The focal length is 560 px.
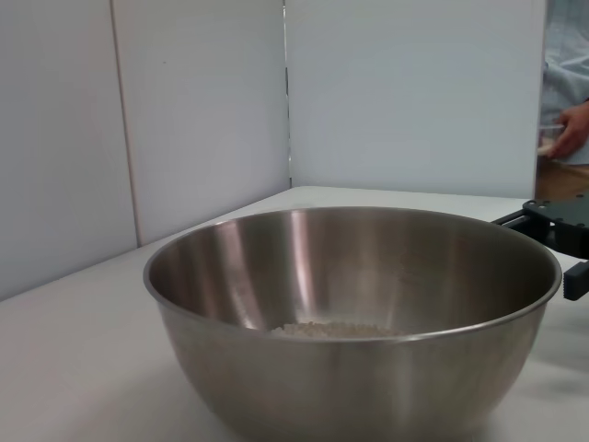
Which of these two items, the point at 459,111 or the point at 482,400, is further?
the point at 459,111

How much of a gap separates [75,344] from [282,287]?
0.527 ft

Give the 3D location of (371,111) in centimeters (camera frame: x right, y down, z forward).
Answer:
(13.3, -17.9, 90.0)

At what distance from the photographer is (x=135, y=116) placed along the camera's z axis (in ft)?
2.128

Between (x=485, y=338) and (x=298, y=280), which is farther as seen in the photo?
(x=298, y=280)

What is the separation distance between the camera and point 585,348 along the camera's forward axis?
15.06 inches

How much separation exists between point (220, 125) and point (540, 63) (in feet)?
1.457

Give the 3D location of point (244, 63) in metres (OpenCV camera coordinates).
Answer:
(-0.066, -0.238, 0.840)

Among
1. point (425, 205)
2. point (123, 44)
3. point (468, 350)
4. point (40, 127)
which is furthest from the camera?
point (425, 205)

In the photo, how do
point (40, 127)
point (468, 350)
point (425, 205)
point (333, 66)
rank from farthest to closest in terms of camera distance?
1. point (333, 66)
2. point (425, 205)
3. point (40, 127)
4. point (468, 350)

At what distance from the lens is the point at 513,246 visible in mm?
331

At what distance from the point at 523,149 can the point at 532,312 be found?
62.2 centimetres

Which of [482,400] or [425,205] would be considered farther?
[425,205]

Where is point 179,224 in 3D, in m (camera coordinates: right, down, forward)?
(-0.143, 0.001, 0.731)

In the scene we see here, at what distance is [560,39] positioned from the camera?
4.466 feet

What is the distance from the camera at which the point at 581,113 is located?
3.898 ft

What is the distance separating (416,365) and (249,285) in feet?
0.638

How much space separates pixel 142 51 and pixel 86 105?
0.353ft

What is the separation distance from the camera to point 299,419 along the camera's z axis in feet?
0.789

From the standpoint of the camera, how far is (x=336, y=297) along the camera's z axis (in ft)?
1.377

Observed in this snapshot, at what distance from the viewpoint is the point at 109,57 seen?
609 mm

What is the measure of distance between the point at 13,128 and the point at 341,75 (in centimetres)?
54.1

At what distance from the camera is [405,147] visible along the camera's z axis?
2.911 feet
